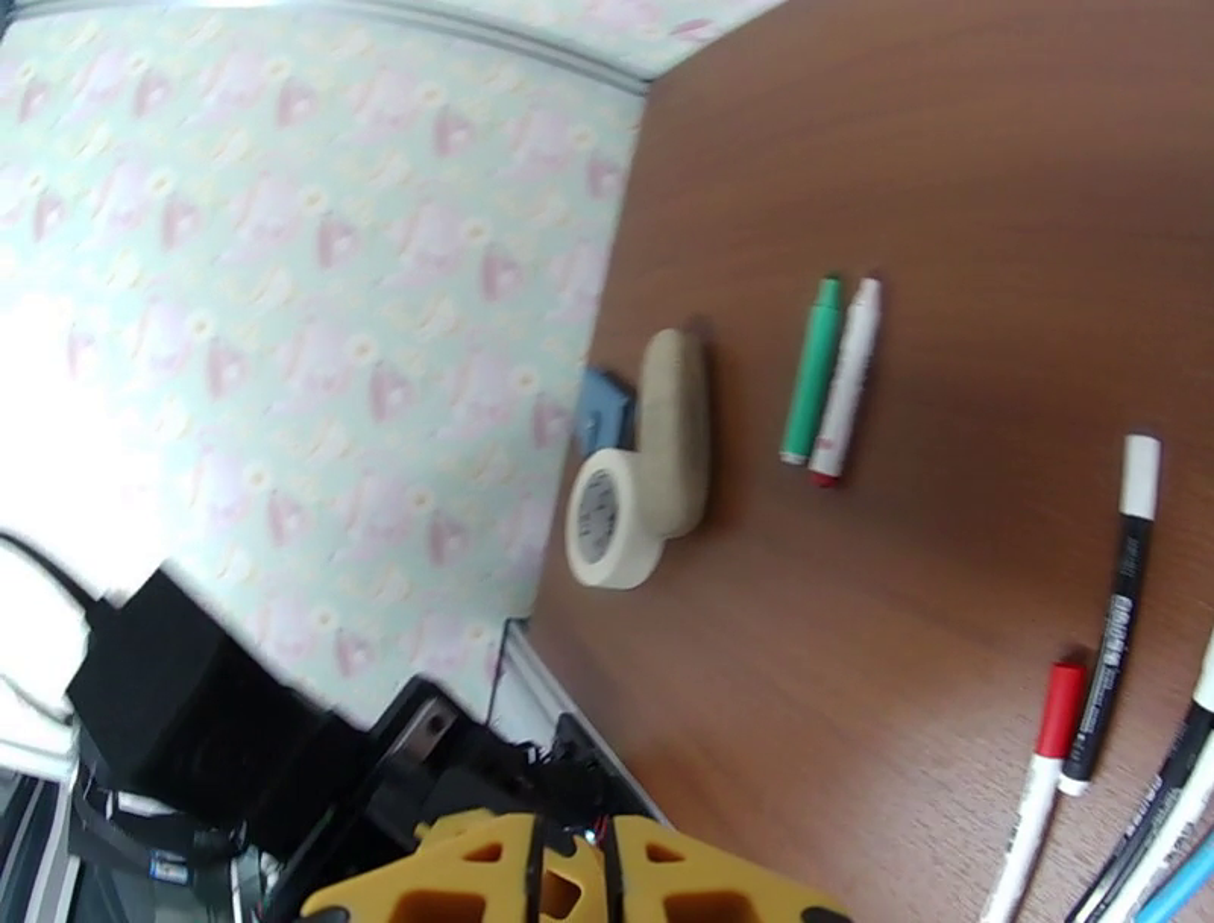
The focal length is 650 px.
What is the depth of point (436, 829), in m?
0.139
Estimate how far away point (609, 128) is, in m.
0.697
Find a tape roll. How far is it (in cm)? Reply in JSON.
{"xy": [613, 553], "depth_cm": 50.9}
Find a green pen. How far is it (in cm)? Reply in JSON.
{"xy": [820, 348], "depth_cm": 35.6}
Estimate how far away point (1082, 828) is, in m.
0.175
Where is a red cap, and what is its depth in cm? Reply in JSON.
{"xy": [1064, 697], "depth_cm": 19.2}
